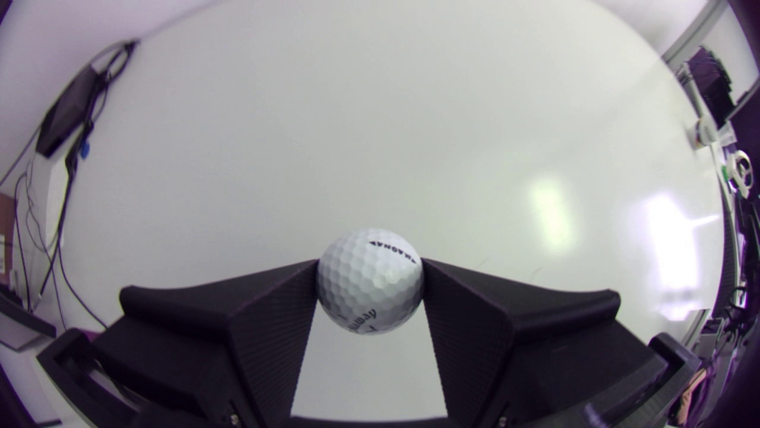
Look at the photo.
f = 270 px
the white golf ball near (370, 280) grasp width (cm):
5
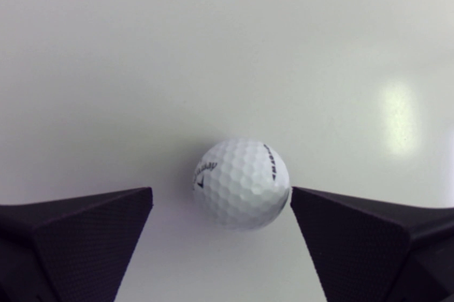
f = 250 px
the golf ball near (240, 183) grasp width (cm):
4
